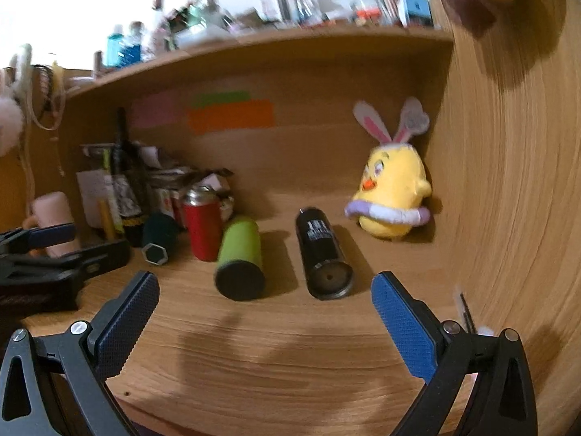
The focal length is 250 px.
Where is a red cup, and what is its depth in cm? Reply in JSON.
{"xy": [203, 224], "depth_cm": 40.2}
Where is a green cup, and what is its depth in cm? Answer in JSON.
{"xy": [239, 256], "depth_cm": 31.4}
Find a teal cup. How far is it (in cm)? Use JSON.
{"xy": [160, 236], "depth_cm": 41.7}
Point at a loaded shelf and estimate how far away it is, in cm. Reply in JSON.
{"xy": [253, 39], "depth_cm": 29.3}
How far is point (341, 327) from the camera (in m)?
0.259
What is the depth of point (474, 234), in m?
0.249
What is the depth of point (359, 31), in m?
0.260
